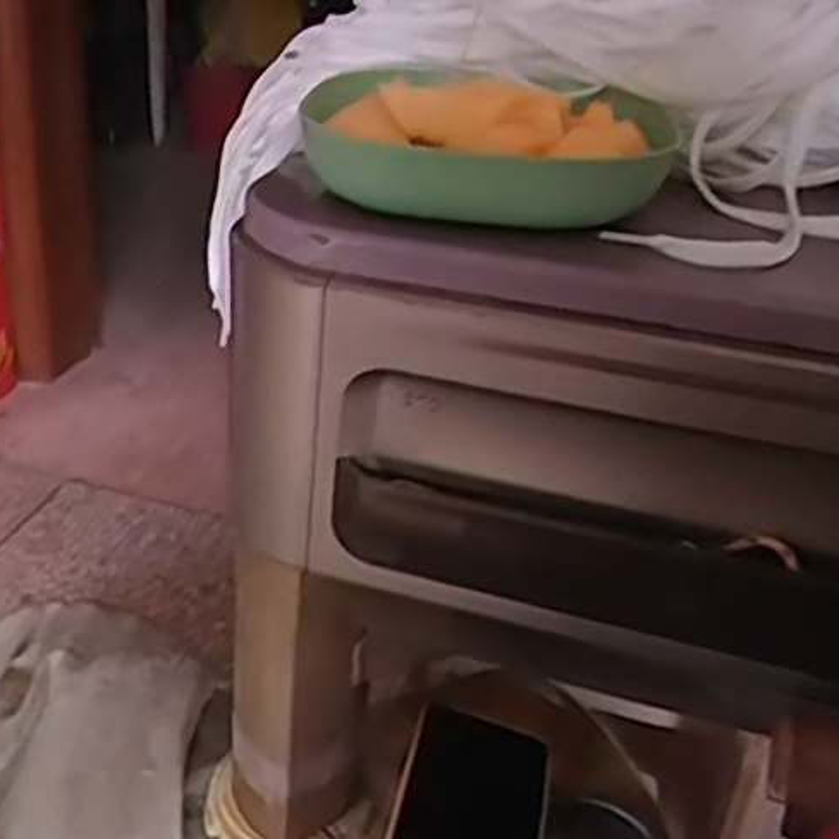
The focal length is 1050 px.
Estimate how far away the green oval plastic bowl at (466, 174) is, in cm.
41.2
